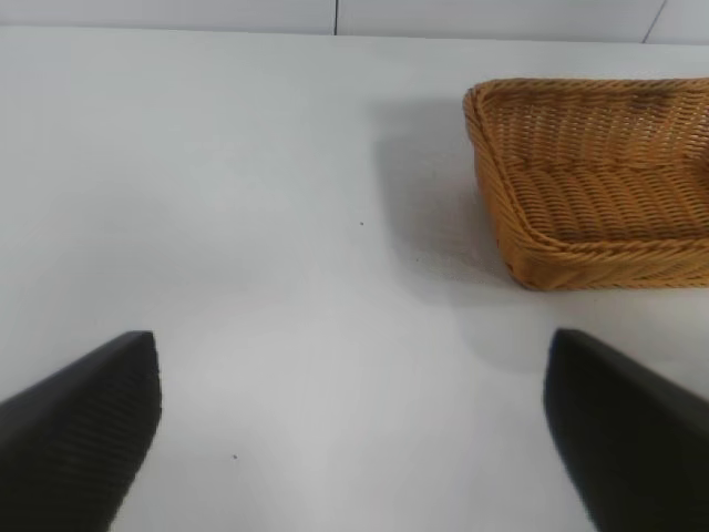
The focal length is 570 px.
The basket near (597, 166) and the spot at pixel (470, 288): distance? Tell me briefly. roughly 19.1 centimeters
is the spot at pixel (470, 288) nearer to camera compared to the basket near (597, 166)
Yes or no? yes
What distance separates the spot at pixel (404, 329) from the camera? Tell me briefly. Close to 43.1 centimeters.
